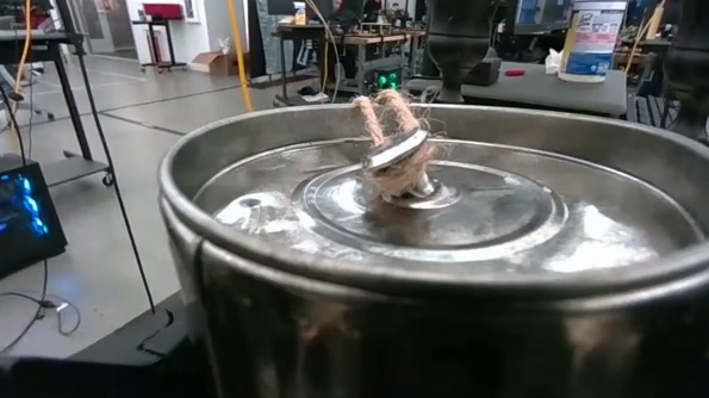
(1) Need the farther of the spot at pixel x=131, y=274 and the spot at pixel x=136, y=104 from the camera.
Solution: The spot at pixel x=136, y=104.
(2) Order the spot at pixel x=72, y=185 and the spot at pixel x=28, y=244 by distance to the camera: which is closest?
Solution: The spot at pixel x=28, y=244.
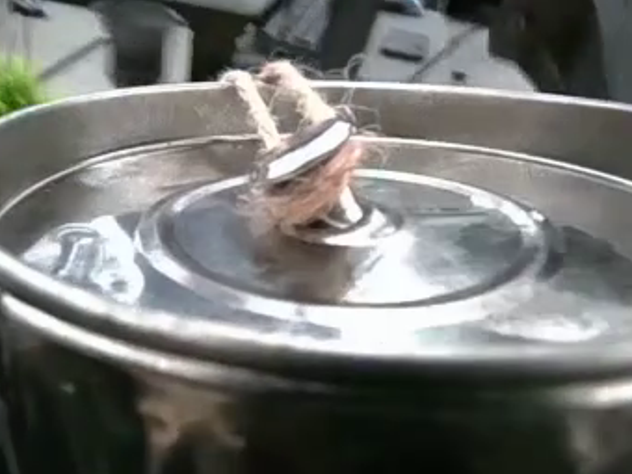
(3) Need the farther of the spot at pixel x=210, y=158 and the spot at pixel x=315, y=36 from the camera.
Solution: The spot at pixel x=315, y=36.
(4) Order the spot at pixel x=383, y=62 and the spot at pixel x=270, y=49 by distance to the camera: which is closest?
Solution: The spot at pixel x=270, y=49.
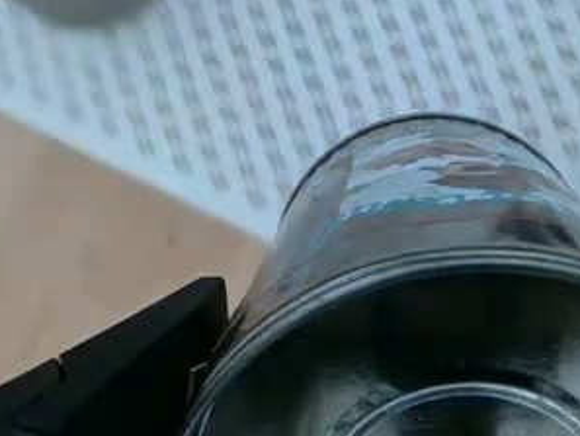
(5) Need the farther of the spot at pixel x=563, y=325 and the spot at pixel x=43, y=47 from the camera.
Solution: The spot at pixel x=43, y=47.
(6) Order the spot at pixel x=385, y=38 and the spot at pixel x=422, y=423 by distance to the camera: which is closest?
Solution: The spot at pixel x=422, y=423.
